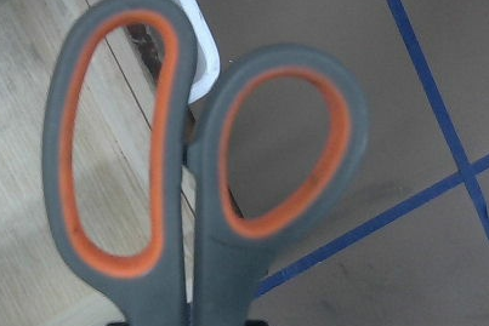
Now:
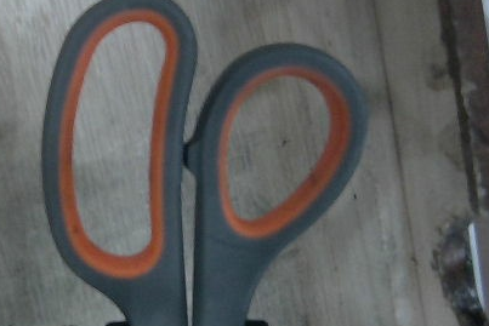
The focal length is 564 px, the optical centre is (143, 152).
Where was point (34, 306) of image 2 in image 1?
out of view
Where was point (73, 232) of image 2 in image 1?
moved
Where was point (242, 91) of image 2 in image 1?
moved
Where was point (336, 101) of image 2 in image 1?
moved
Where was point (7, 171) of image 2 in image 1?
out of view
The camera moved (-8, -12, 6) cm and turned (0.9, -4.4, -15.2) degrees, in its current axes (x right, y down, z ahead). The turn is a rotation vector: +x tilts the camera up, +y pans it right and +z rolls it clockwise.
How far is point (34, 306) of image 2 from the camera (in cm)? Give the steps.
Match in image 1: out of view, so can't triangulate
Estimated depth ≈ 19.7 cm
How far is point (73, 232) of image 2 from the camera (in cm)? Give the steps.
Match in image 1: it moved, so can't triangulate
Estimated depth ≈ 14.1 cm
